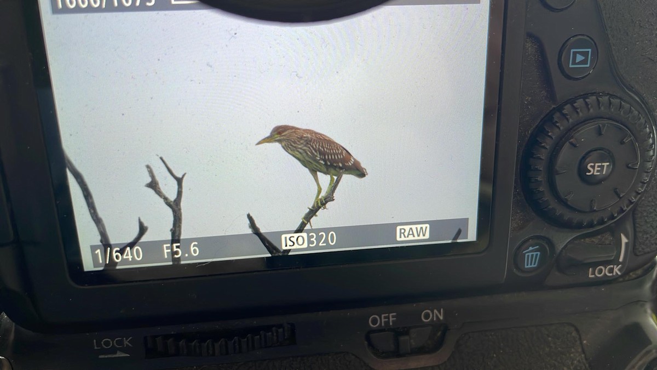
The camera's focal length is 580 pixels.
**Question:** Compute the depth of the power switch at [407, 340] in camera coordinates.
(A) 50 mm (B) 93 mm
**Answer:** (B)

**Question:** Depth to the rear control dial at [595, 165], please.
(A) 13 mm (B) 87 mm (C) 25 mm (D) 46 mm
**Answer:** (B)

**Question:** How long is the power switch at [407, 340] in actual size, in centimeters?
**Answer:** 1.2 cm

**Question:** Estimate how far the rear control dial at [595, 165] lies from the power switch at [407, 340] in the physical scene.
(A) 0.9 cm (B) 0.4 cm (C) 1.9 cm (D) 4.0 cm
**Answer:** (D)

